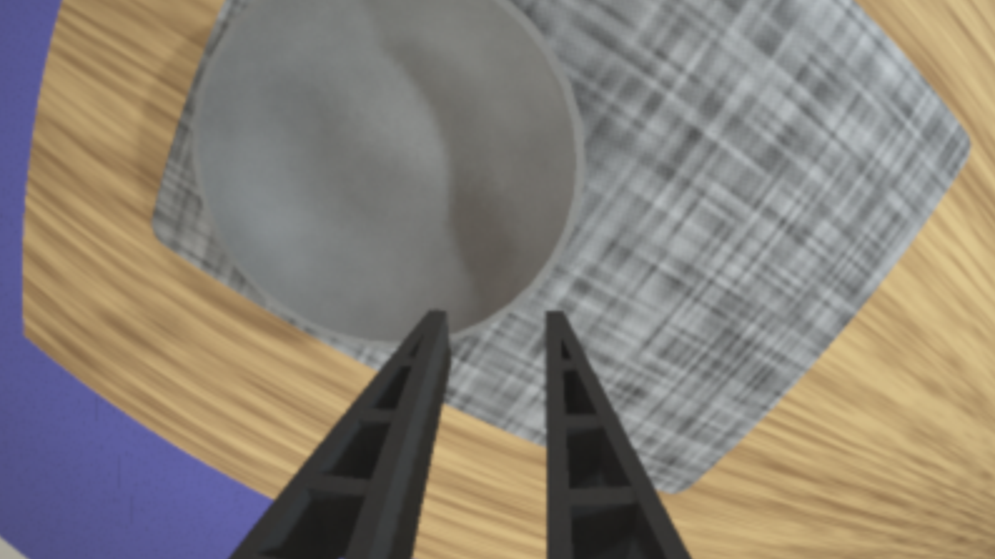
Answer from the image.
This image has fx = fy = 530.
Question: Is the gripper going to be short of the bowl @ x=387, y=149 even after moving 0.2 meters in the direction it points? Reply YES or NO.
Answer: NO

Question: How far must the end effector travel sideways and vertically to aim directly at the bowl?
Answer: 0.051 meters left and 0.017 meters up

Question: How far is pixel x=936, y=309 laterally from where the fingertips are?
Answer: 0.238 meters right

